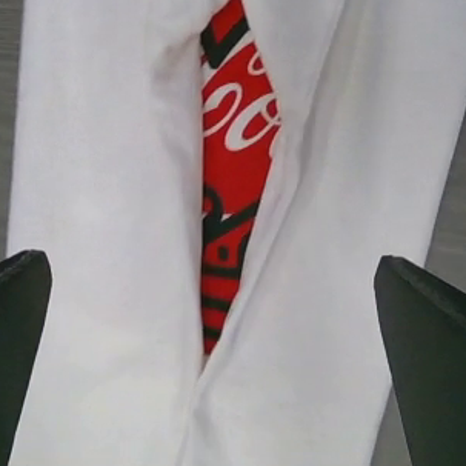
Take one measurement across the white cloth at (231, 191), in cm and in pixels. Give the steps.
Physical span ≈ 24.5 cm
Edge pixels: (14, 178), (438, 204)
Span in pixels = √((438 - 14)² + (204 - 178)²) = 425 px
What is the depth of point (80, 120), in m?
0.347
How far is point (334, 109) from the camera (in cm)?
29.7
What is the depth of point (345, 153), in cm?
29.8
